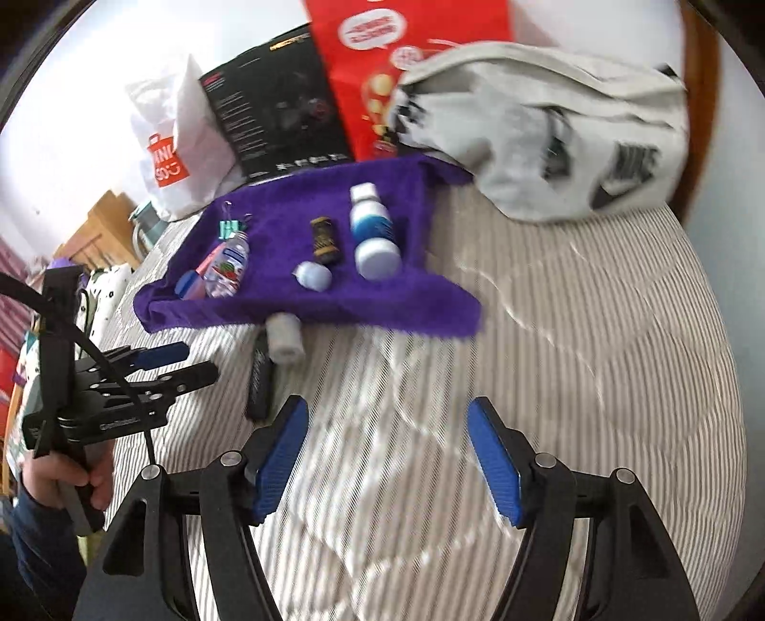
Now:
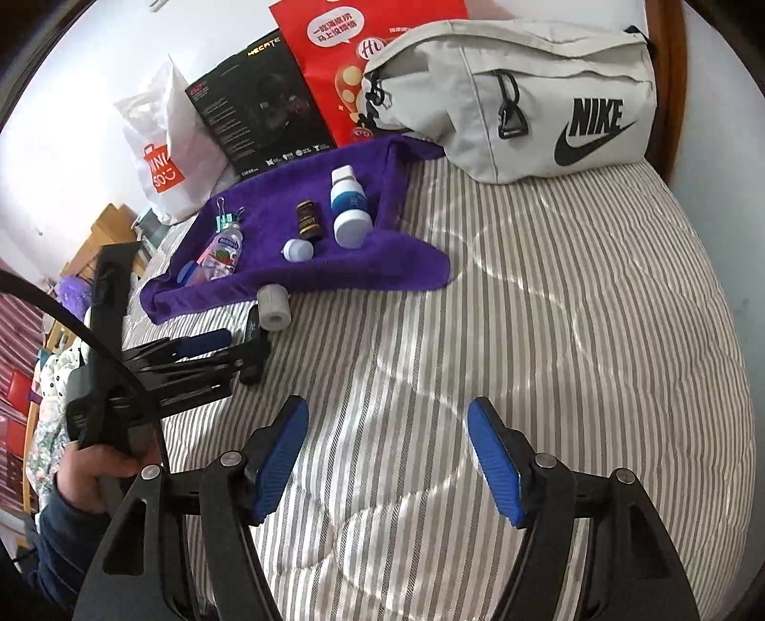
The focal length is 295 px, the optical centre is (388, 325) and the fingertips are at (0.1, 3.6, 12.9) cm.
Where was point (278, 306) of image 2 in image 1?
[291, 339]
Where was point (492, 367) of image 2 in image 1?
[519, 424]
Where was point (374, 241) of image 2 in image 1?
[405, 282]
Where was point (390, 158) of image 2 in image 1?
[418, 182]
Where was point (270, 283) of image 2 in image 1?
[282, 312]
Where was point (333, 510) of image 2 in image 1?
[350, 559]
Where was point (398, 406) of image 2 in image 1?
[423, 462]
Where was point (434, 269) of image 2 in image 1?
[466, 315]
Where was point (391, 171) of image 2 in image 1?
[421, 197]
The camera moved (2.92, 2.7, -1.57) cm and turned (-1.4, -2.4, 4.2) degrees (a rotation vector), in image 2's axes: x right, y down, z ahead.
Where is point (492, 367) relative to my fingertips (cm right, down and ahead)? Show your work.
Same point in image 1: (519, 424)
Lens distortion: too large to triangulate
Estimated depth ≈ 18.6 cm
Right of the camera ≈ 6.9 cm
Down from the camera ≈ 2.8 cm
Offset = (right, down, depth) − fingertips = (6.9, 2.8, 18.6) − (0.1, 3.6, 12.9) = (6.8, -0.8, 5.7) cm
Is that point where the fingertips would close? no
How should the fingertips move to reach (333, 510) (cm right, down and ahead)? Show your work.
Same point in image 1: (350, 559)
Lens distortion: too large to triangulate
Estimated depth ≈ 16.6 cm
Right of the camera ≈ -3.7 cm
Down from the camera ≈ 12.4 cm
Offset = (right, down, depth) − fingertips = (-3.7, 12.4, 16.6) − (0.1, 3.6, 12.9) = (-3.8, 8.8, 3.7) cm
Is that point where the fingertips would close? no
